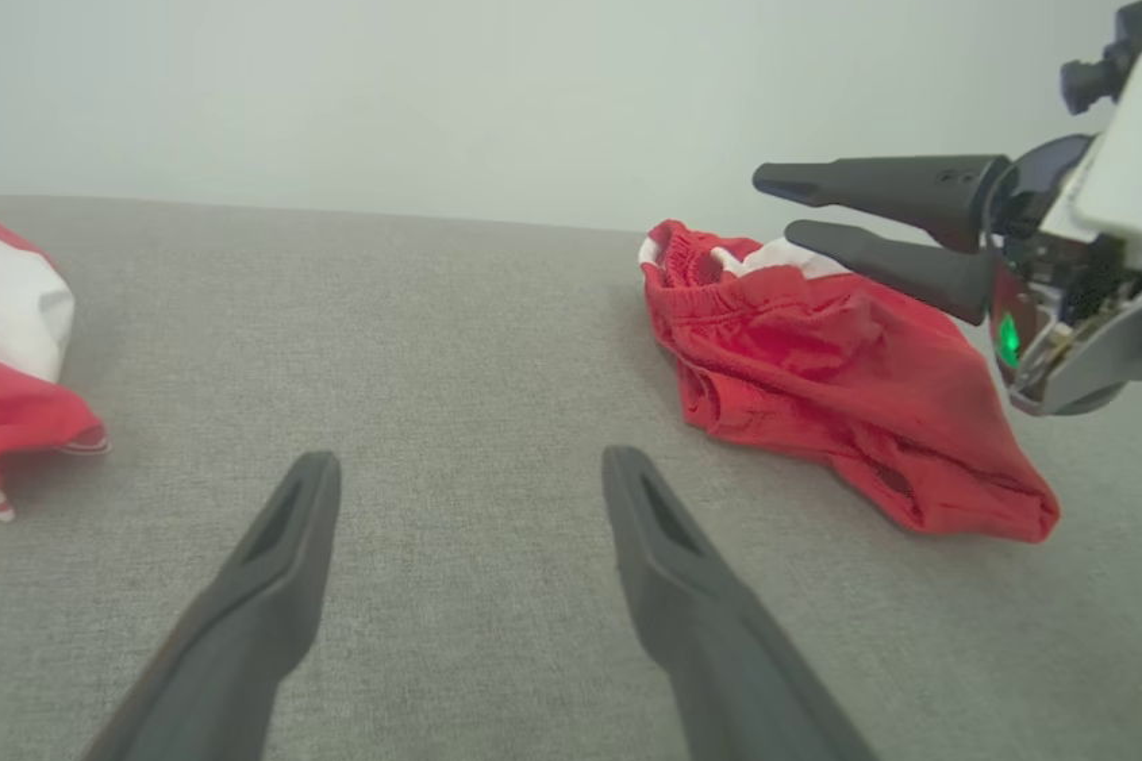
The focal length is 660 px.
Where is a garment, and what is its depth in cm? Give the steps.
Pixel: (834, 375)
Endpoints: (645, 288), (1037, 473)
Size in the image = √((1037 - 645)² + (473 - 288)²) = 433 px
Real size ≈ 17.1 cm
Distance = focal length · real size / size in the image = 660 · 17.1 / 433 = 26.1 cm
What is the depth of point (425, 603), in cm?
20.1
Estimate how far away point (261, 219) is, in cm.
38.8
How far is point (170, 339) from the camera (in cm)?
27.4
